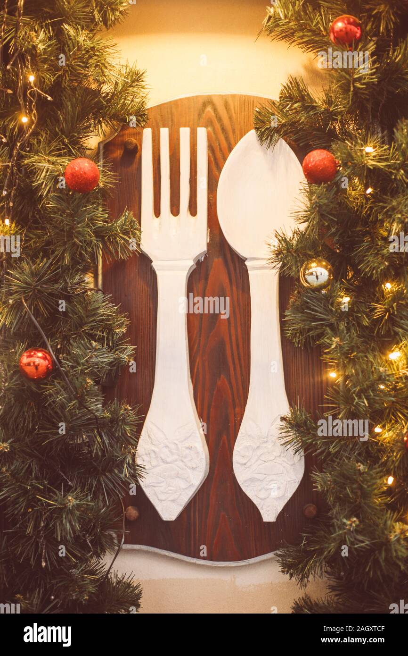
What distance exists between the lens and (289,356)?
4.20 feet

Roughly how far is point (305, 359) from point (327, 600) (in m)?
0.56

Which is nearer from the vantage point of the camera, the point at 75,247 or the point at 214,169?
the point at 75,247

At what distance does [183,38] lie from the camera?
1339 millimetres

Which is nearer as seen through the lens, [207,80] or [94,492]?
[94,492]

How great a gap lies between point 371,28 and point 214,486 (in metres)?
1.14

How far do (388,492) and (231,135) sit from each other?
0.95 m

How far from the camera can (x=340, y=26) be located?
1.06m

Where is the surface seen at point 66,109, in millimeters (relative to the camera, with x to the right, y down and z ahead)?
(-312, -494, 1125)

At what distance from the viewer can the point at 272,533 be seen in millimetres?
1233

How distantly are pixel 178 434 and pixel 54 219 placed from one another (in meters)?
0.59

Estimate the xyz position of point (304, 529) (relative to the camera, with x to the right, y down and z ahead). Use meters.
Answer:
(0.24, 0.49, 1.21)

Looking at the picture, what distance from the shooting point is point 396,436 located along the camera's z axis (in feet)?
3.42

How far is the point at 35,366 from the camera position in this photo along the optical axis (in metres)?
1.03

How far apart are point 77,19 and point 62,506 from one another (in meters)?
1.09

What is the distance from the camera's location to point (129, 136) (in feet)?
4.35

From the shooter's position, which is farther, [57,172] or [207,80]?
[207,80]

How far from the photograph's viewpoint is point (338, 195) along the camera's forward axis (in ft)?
3.62

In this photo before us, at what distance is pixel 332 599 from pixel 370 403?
0.53 meters

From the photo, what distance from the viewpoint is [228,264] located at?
4.25 ft

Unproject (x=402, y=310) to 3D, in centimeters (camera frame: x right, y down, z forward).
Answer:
(42, -4, 105)
